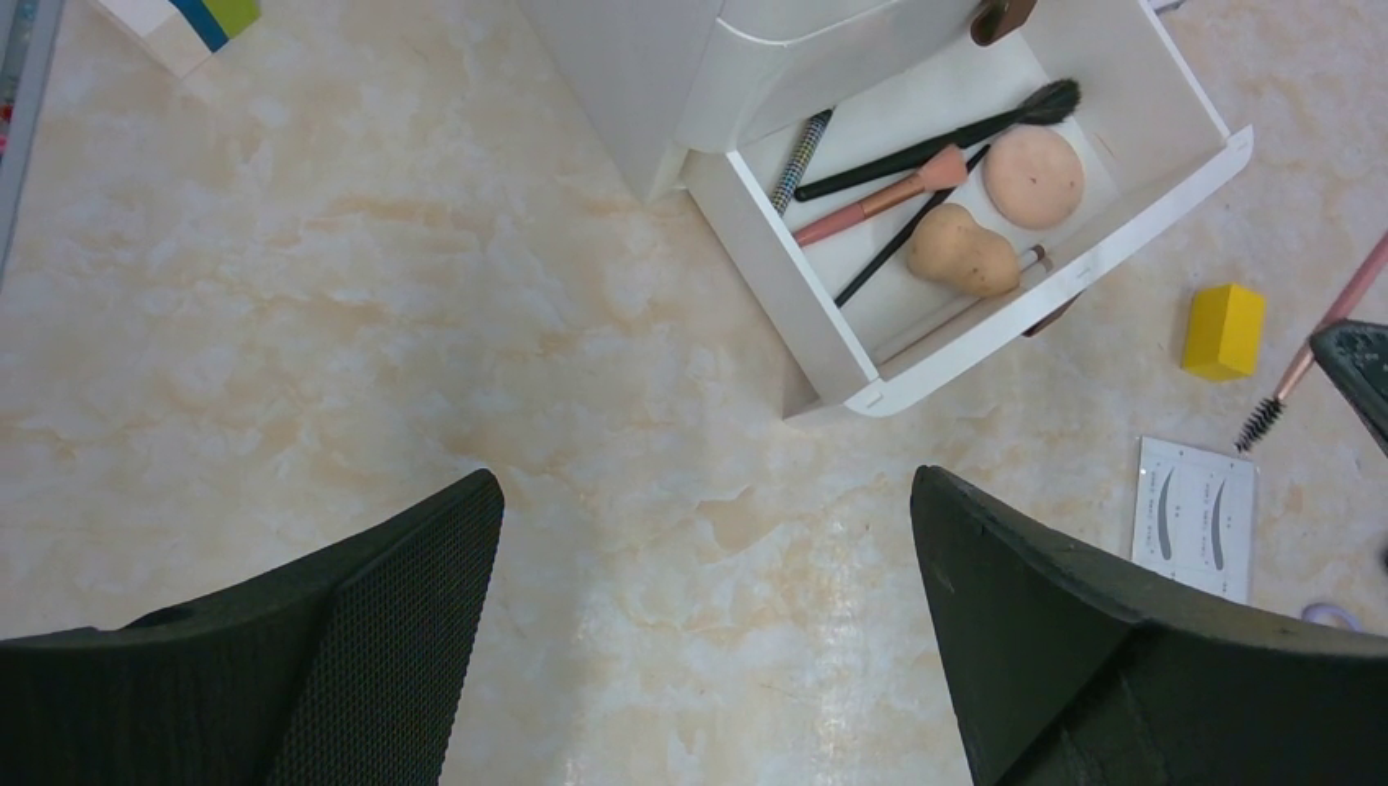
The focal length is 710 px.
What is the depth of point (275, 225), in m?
0.319
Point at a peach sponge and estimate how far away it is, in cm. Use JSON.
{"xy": [963, 249], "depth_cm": 33.9}
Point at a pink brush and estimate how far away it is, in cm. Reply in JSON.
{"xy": [884, 190], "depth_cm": 36.8}
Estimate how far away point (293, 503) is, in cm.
30.6
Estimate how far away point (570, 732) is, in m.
0.319
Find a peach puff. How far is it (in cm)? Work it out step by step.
Pixel: (1031, 176)
Edge pixels: (996, 141), (1070, 215)
Apparent span = √((1070 − 996)² + (215 − 141)²) = 105 px
Actual span ≈ 5.8 cm
Depth = focal length × actual span ÷ apparent span = 710 × 5.8 ÷ 105 = 39.2 cm
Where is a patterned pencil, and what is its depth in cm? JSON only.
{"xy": [799, 159], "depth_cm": 36.2}
